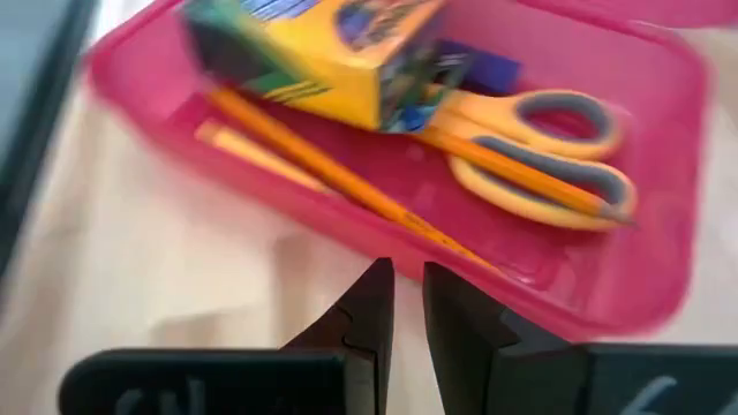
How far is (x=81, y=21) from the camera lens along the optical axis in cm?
23.4

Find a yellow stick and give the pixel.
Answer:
(255, 156)

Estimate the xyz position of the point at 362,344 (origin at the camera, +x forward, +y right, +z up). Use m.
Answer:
(0.060, -0.002, -0.022)

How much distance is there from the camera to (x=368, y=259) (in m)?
0.146

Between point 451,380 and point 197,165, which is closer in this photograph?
point 451,380

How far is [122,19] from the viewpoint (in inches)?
9.17

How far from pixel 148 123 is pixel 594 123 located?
0.193 metres

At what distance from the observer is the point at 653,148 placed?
16.3 cm

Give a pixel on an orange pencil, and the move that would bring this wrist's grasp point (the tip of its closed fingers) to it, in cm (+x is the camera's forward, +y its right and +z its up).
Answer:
[345, 173], offset (4.2, -2.2, 3.3)

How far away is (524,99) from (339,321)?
0.149 meters

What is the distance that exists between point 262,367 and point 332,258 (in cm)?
11.2

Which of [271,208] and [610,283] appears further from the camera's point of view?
[271,208]

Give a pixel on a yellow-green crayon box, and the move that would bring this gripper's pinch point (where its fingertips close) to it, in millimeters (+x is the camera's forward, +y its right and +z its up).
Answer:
(323, 58), offset (26, -29, 73)

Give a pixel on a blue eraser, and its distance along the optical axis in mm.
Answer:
[490,69], 187 mm

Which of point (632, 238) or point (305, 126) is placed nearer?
point (632, 238)

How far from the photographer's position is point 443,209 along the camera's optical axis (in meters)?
0.156

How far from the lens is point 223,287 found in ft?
0.465

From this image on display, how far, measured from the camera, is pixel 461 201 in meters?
0.158

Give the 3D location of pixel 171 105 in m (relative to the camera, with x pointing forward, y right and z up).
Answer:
(0.178, -0.098, 0.050)

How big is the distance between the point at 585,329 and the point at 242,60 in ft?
0.529

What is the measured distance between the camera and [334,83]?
0.462ft
